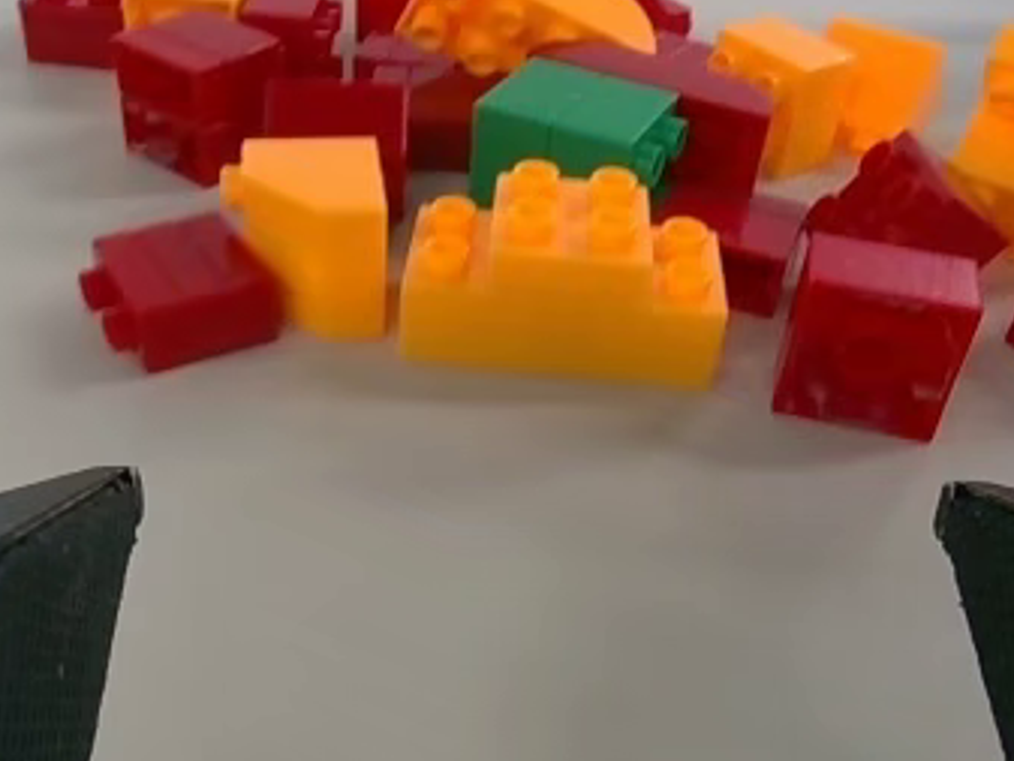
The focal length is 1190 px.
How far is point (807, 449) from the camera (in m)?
0.219
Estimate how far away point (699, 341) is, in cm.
22.4
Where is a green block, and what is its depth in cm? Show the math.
Position in the image: (585, 121)
Endpoints: (473, 136), (671, 115)
Size in pixels = √((671 - 473)² + (136 - 115)²) = 199 px
Actual size ≈ 4.2 cm
Depth = focal length · actual size / size in pixels = 1190 · 4.2 / 199 = 25.1 cm
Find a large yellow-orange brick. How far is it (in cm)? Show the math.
Position in the image: (564, 281)
Endpoints: (411, 253), (725, 287)
Size in pixels = √((725 - 411)² + (287 - 253)²) = 316 px
Actual size ≈ 6.0 cm
Depth = focal length · actual size / size in pixels = 1190 · 6.0 / 316 = 22.6 cm
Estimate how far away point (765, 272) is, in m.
0.246
